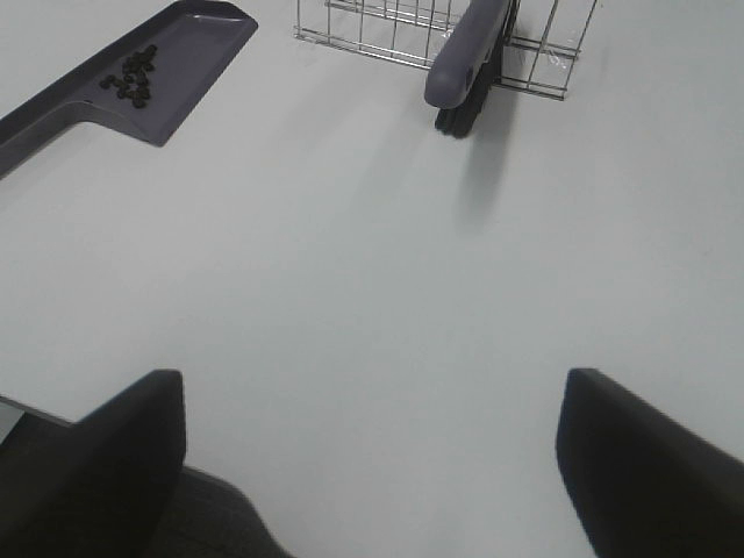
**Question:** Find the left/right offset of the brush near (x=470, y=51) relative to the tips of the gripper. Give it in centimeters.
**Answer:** Right: 7.7 cm.

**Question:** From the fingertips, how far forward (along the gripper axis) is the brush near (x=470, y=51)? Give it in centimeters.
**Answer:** 34.0 cm.

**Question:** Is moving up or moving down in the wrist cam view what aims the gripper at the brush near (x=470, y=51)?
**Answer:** Up.

